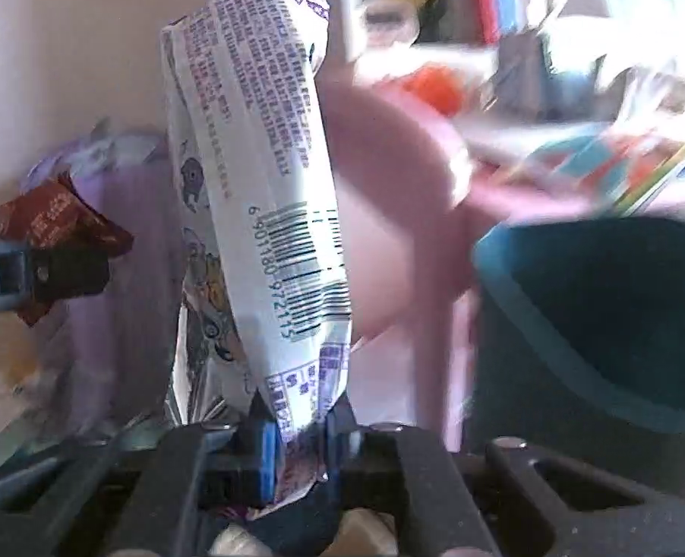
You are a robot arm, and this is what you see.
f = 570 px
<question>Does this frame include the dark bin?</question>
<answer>Yep.</answer>
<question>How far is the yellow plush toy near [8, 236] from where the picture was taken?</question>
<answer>Yellow plush toy not visible.</answer>
